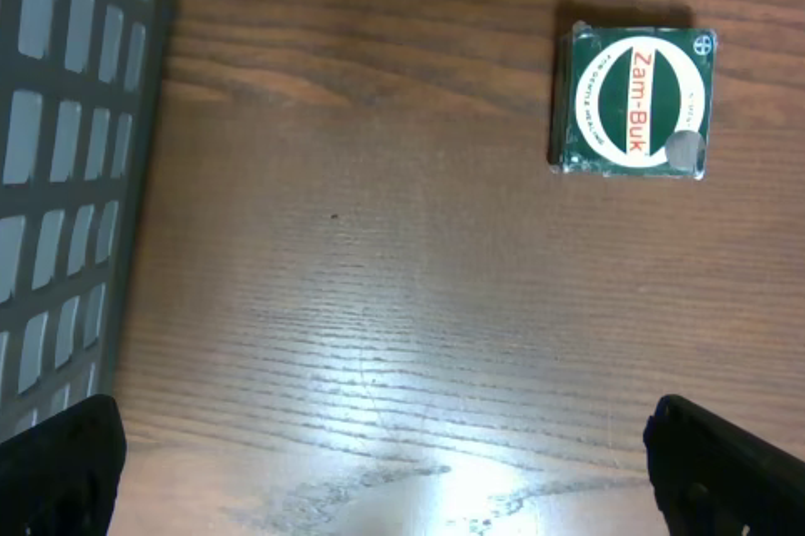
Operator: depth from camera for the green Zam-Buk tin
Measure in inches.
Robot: 9.2 in.
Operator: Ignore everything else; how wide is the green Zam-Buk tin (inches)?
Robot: 2.5 in.
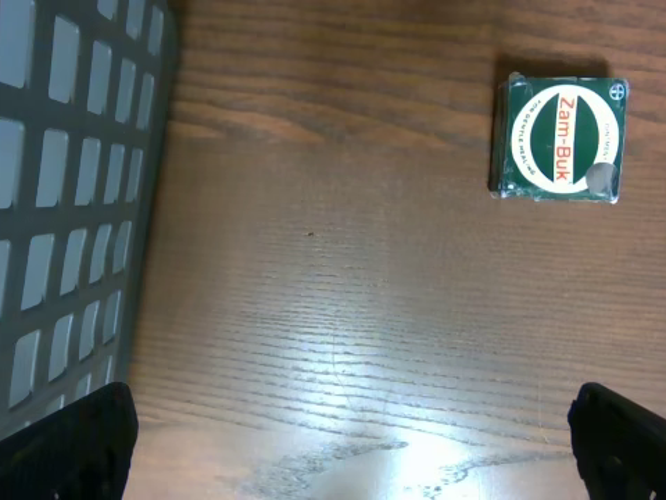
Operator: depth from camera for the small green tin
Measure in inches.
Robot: 9.1 in.
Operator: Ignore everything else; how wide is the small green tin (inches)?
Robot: 2.5 in.
